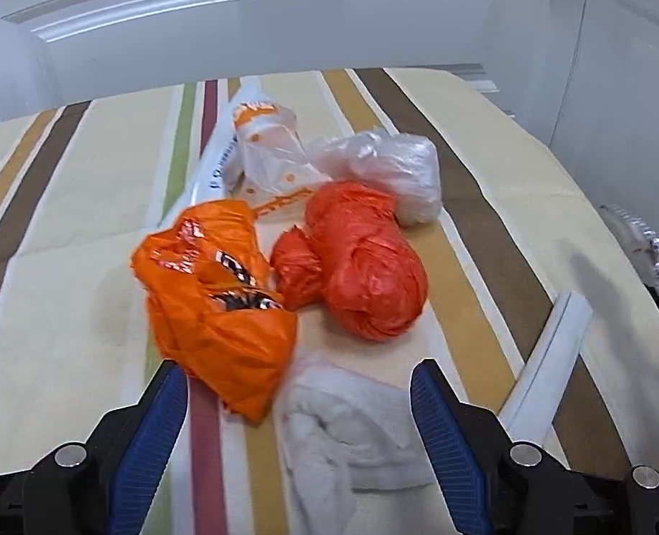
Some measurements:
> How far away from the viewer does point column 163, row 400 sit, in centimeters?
9.9 centimeters.
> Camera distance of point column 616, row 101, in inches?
19.8 inches.
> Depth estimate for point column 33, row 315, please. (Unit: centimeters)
18.8 centimeters.
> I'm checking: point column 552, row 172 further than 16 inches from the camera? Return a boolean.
False
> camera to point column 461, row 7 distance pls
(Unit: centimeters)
51.4 centimeters.
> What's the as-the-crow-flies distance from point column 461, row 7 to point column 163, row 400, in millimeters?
613 millimeters.
